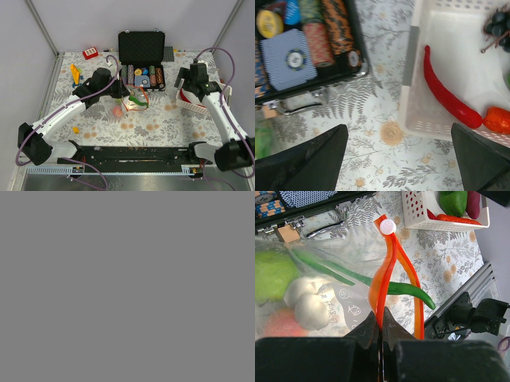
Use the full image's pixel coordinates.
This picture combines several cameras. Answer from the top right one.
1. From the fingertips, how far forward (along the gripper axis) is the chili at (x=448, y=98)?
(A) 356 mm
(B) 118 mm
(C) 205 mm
B
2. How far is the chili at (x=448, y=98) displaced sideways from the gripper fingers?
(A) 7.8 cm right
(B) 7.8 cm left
A
